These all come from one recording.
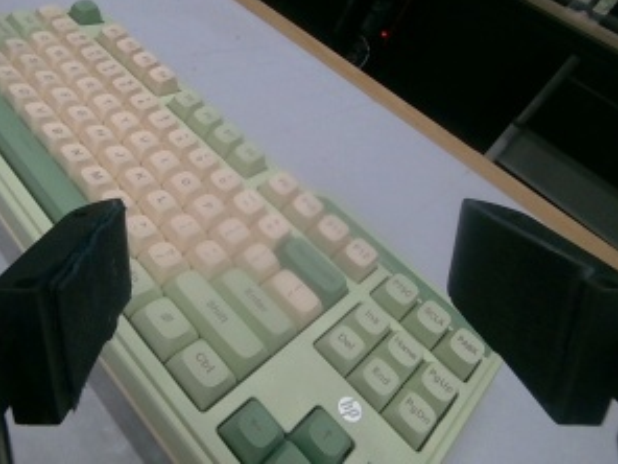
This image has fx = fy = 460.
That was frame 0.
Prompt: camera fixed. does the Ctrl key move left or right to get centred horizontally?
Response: right

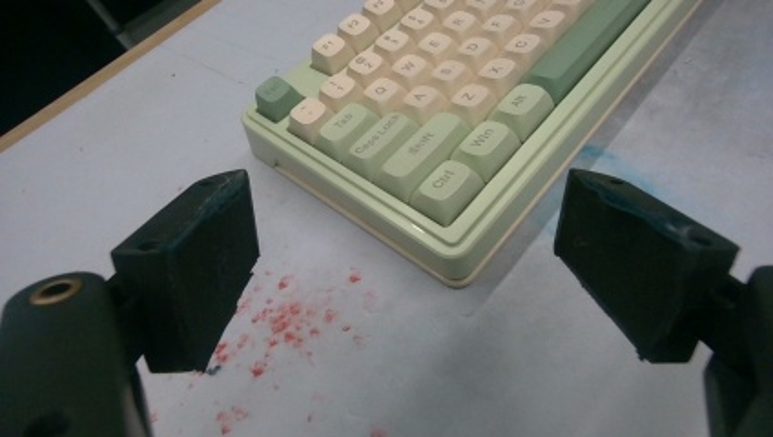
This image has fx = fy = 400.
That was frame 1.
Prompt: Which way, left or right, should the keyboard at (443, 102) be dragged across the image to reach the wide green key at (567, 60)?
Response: right

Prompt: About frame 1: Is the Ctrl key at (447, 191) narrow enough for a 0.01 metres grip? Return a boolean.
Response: false

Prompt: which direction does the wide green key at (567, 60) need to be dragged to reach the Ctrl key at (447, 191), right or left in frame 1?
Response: left

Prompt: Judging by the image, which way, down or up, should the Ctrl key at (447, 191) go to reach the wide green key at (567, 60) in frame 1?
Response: up

